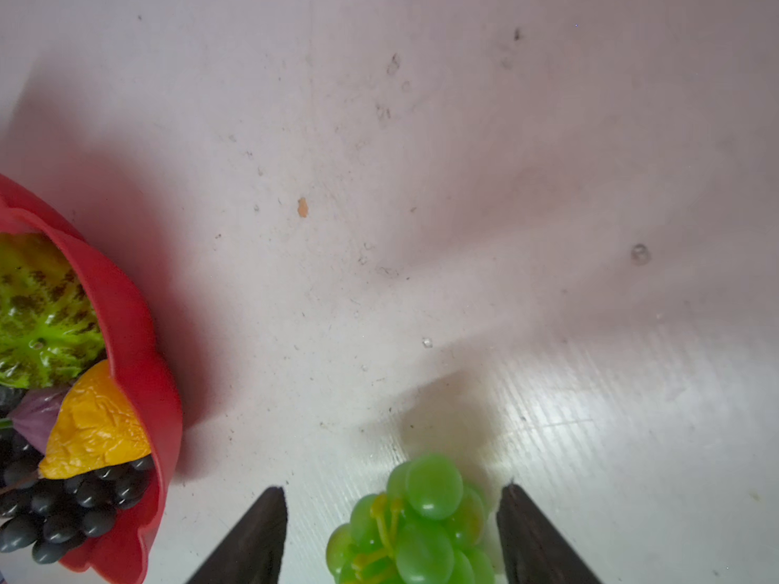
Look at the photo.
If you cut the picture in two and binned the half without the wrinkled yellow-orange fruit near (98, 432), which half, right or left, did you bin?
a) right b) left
a
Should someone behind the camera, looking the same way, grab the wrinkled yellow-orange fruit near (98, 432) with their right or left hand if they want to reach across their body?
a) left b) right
b
